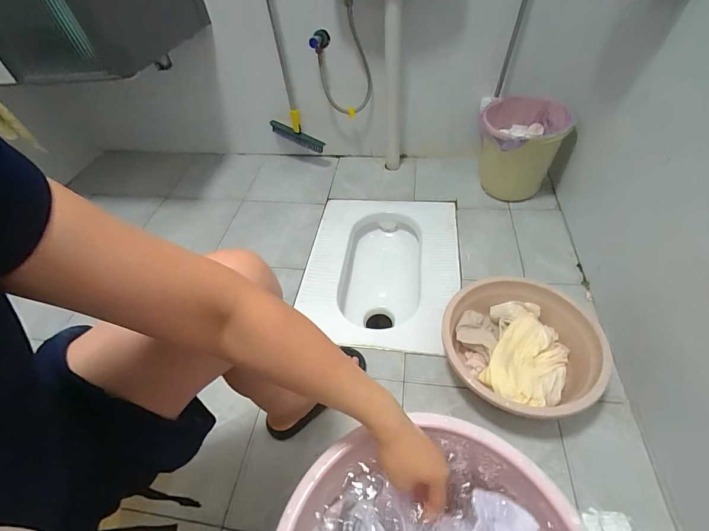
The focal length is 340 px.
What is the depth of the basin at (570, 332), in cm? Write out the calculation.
Endpoints: (442, 347), (610, 347)
Actual size ≈ 35.4 cm
Size in pixels = 610 - 442 = 168 px
Distance from the camera = focal length × actual size / size in pixels = 340 × 35.4 / 168 = 71.6 cm
